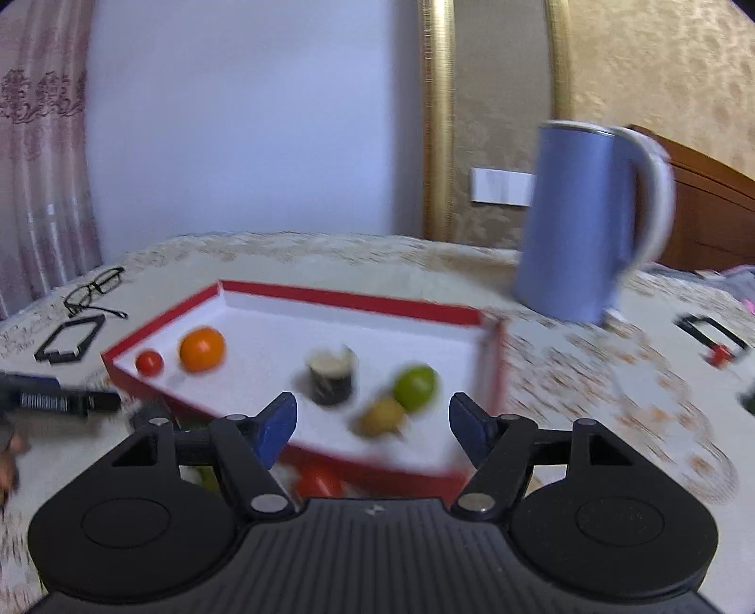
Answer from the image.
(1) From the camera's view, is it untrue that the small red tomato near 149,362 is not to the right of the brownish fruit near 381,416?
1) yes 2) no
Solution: 2)
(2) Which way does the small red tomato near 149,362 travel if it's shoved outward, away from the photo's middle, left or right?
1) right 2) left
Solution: 2)
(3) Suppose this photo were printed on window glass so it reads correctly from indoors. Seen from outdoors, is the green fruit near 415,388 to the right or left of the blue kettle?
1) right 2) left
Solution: 1)
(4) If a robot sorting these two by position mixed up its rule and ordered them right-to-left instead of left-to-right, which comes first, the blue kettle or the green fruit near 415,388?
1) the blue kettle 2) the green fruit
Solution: 1)
